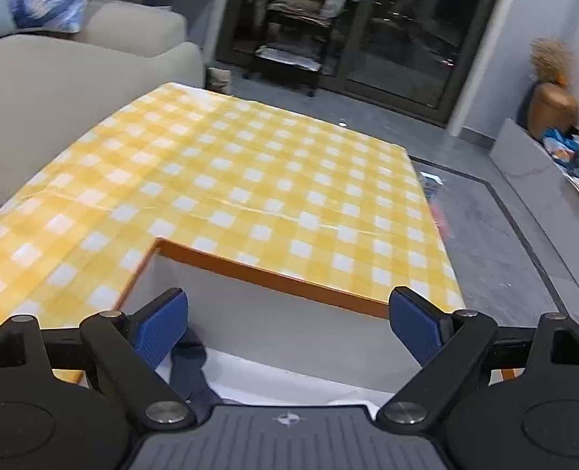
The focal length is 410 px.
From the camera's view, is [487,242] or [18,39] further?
[487,242]

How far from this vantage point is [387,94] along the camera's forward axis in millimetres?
2480

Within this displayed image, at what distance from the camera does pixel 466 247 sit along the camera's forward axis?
1.402 meters

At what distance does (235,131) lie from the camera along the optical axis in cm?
70.9

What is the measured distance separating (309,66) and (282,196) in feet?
6.182

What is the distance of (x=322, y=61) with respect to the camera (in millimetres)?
2283

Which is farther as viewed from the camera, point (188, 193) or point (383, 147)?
point (383, 147)

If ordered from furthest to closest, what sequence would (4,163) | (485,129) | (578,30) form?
(485,129), (578,30), (4,163)

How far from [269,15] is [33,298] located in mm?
2164

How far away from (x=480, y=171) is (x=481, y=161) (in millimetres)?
161

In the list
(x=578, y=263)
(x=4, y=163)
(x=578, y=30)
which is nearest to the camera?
(x=4, y=163)

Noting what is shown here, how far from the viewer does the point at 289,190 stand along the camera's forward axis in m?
0.600

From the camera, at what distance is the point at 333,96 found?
2412 mm

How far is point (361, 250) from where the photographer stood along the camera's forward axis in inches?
20.96

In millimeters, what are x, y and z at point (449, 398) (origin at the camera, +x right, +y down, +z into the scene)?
(28, 29, 64)

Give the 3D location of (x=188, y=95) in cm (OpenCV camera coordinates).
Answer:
(-20.8, -28.3, 78.2)

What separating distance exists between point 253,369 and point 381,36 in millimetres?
2469

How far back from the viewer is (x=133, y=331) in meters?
0.100

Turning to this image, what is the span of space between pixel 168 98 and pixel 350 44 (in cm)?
188.5

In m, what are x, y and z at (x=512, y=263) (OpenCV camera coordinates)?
(0.855, 0.124, 1.399)

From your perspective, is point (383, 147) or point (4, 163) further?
point (383, 147)

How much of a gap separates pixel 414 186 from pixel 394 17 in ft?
6.550

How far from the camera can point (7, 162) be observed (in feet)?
1.549
